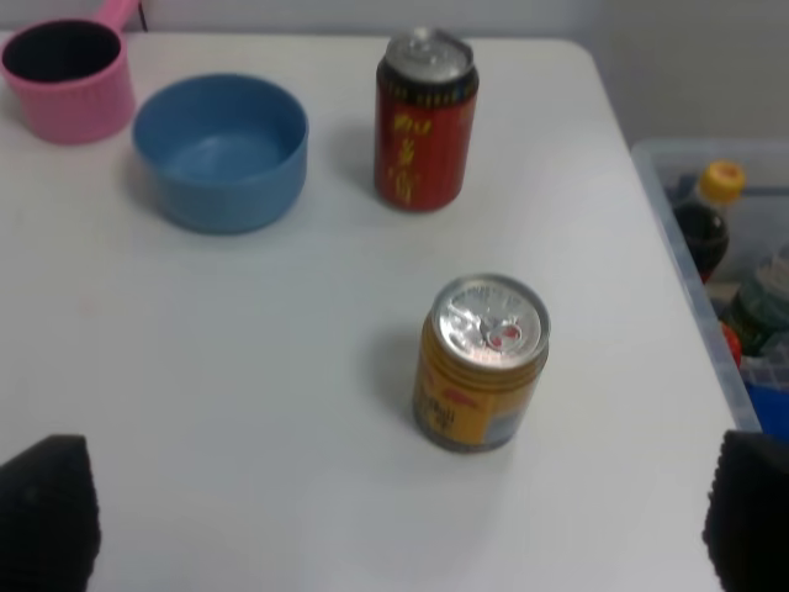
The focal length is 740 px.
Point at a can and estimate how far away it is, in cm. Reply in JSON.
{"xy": [428, 79], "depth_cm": 45.0}
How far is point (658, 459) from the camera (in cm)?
42.4
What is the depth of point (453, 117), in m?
0.470
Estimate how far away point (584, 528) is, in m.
0.396
